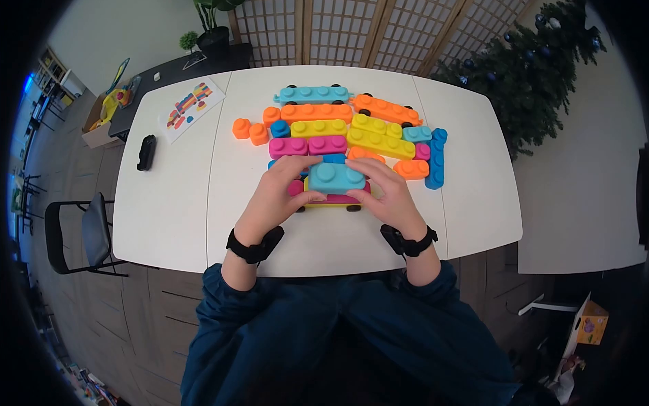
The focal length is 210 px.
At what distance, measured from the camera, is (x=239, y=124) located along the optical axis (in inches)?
17.75

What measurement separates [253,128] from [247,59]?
816 mm

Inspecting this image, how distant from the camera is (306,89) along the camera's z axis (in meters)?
0.48

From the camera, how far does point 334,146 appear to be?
0.47 meters

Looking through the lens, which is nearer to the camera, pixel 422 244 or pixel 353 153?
pixel 422 244

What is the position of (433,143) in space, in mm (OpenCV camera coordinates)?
(287, -156, 488)

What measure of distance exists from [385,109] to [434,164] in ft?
0.62

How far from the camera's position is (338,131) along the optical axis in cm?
47.2

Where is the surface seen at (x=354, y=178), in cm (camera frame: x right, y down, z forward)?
(4.6, -3.8, 32.3)

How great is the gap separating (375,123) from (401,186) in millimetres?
248

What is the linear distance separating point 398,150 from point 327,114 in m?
0.19

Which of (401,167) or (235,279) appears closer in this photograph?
(235,279)

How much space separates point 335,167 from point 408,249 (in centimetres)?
18.9

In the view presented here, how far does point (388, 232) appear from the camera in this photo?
0.38m

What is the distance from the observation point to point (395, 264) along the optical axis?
0.46 meters

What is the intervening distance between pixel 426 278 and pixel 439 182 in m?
0.25

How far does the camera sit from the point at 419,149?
48.3 cm

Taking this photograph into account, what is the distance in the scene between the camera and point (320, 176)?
0.31 metres

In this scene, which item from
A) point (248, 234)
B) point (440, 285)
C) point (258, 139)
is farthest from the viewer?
point (258, 139)

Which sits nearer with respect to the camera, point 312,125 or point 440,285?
point 440,285

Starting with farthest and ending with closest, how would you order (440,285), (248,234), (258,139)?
(258,139) > (440,285) > (248,234)

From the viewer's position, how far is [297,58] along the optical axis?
104.4cm

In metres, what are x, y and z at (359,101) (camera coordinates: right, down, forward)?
(0.089, -0.263, 0.498)
